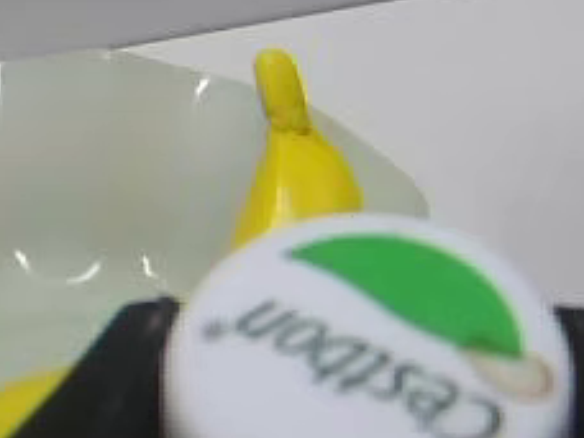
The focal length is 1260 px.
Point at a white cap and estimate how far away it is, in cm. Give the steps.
Position in the image: (370, 375)
Edge pixels: (167, 434), (567, 434)
Apparent span = 567 − 167 = 400 px
Real span ≈ 2.9 cm
Distance from the camera = focal length × real span ÷ apparent span = 1260 × 2.9 ÷ 400 = 9.1 cm
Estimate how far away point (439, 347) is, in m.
0.10
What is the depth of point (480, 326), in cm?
9.9
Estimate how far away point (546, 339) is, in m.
0.10
